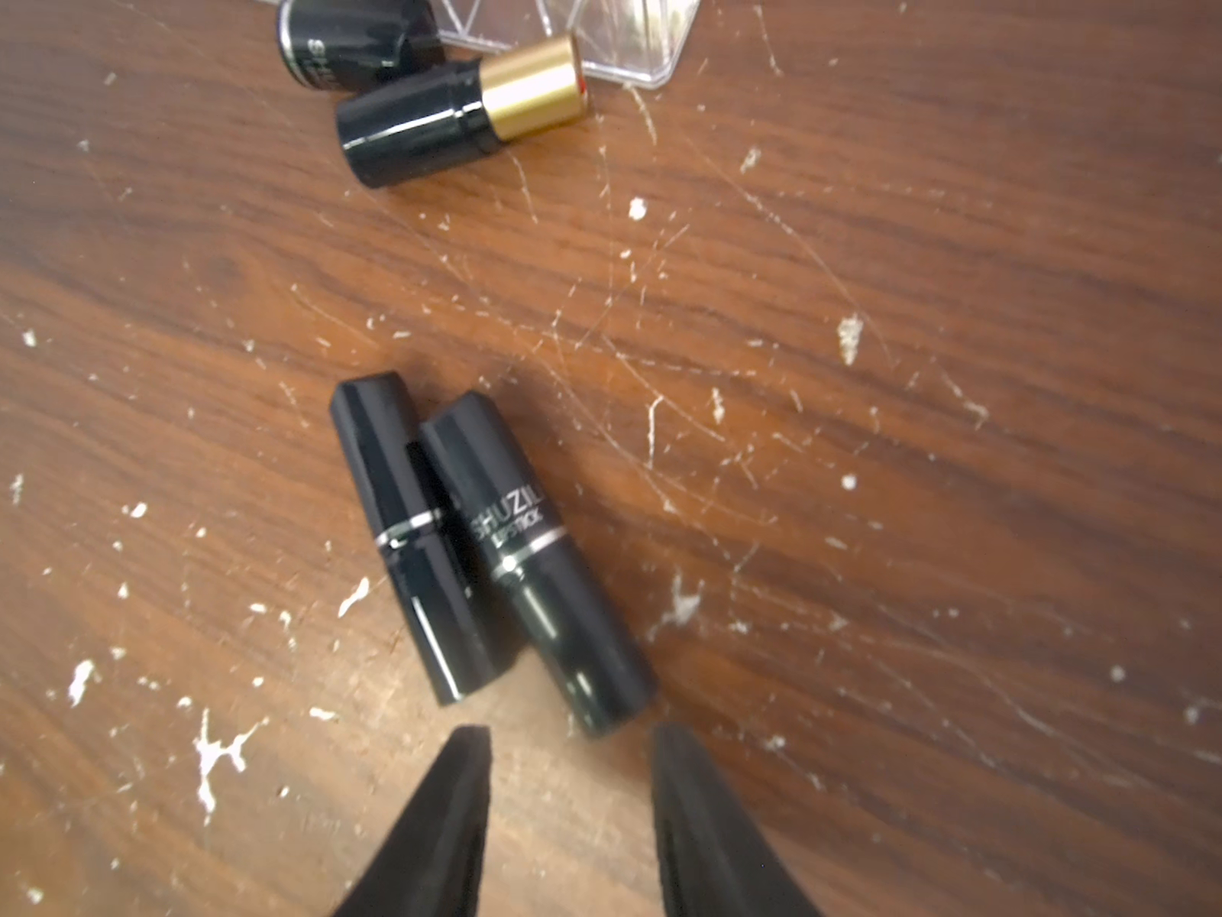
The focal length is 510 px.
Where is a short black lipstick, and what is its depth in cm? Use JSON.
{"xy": [346, 39], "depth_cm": 14.1}
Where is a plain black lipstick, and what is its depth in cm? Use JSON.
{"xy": [415, 549], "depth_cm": 12.5}
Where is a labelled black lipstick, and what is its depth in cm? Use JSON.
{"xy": [528, 555], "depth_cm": 11.8}
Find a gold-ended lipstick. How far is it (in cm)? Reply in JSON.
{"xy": [456, 111], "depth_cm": 13.2}
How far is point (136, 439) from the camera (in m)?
0.173
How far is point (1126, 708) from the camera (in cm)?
10.3
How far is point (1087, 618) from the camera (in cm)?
10.6
